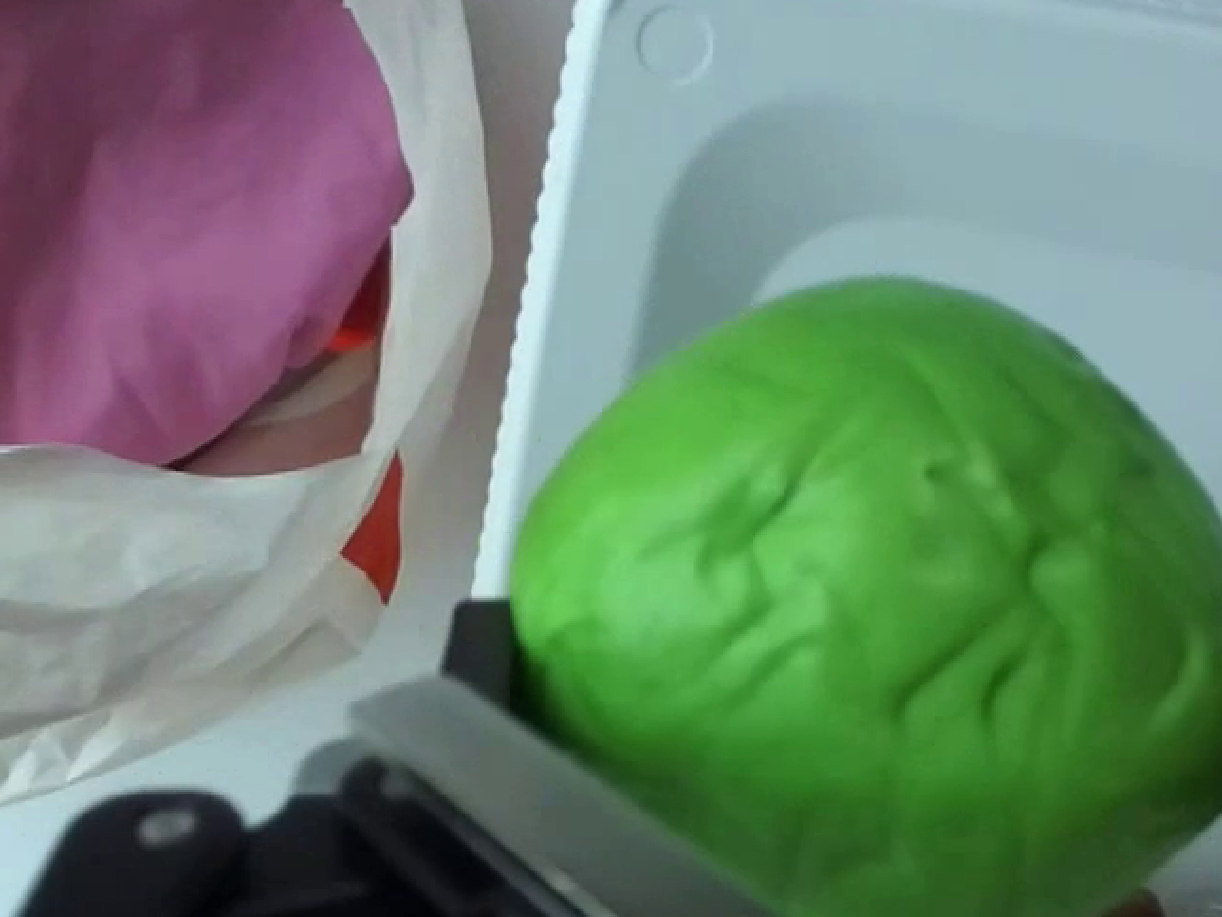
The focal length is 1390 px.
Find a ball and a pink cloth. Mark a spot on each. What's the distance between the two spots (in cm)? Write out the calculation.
Ball: pixel (885, 593), depth ≈ 12.1 cm
Pink cloth: pixel (88, 192), depth ≈ 40.6 cm
Gap across the image ≈ 19.7 cm
Depth gap = 40.6 - 12.1 = 28.5 cm
Straight-line distance = √(gap across the image² + depth gap²) = √(19.7² + 28.5²) = 34.6 cm
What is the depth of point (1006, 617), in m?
0.122
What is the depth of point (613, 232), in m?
0.264
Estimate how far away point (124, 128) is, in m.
0.403
